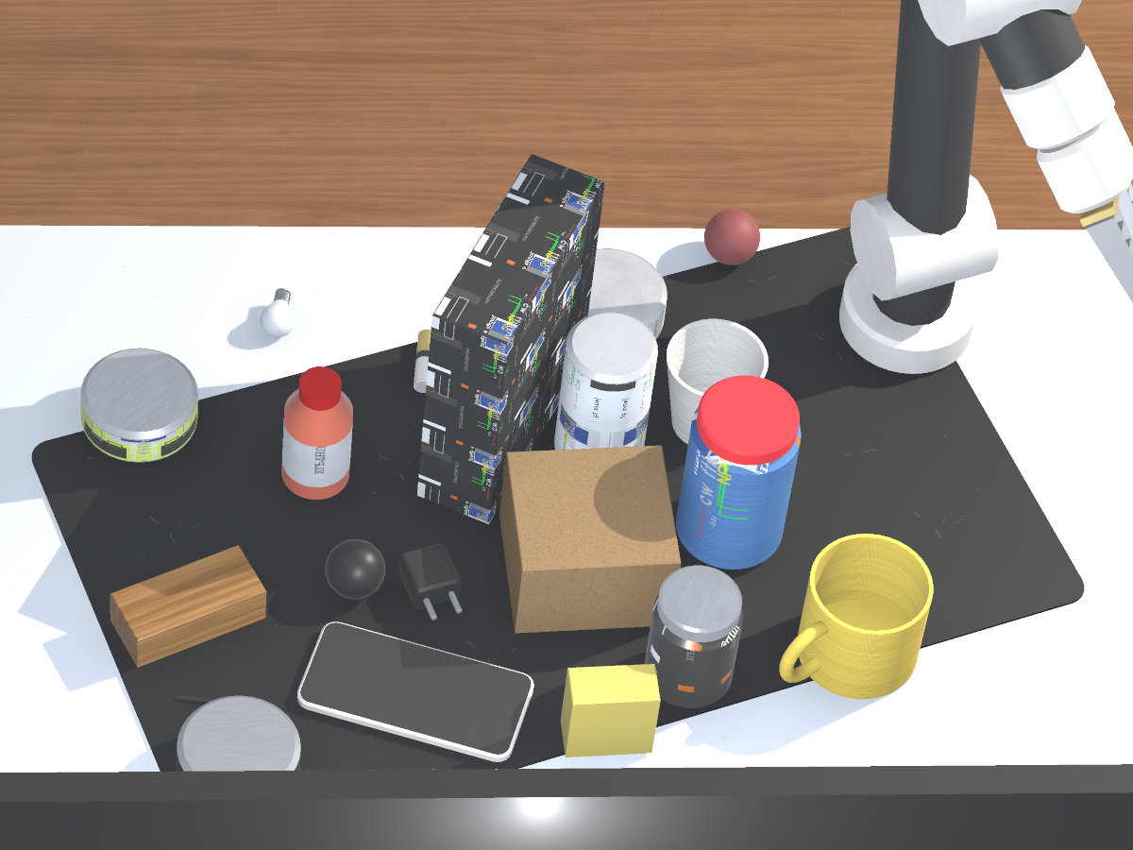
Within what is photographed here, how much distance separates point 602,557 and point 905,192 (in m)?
0.362

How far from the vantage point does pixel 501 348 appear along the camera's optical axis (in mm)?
3072

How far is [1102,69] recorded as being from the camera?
4.586 metres

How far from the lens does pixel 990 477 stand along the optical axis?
3.292 meters

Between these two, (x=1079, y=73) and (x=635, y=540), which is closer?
(x=1079, y=73)

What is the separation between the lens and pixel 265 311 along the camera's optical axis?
3.311 metres

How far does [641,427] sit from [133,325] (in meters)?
0.396

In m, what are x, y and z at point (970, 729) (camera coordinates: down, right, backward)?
(0.216, 0.286, -3.154)

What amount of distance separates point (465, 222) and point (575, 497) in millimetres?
1267

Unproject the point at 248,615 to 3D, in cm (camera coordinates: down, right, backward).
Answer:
(13.5, -22.5, -314.9)

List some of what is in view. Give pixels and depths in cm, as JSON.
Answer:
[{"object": "can", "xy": [139, 405], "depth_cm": 322.8}, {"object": "charger", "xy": [430, 578], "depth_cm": 316.5}]

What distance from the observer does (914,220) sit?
325.0 centimetres

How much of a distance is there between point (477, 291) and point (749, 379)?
20.9 cm

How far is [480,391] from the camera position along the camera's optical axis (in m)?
3.118

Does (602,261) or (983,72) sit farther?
(983,72)

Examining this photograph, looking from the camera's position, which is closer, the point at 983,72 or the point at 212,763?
the point at 212,763

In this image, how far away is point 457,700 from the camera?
3123 mm

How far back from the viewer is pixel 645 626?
3.183 m
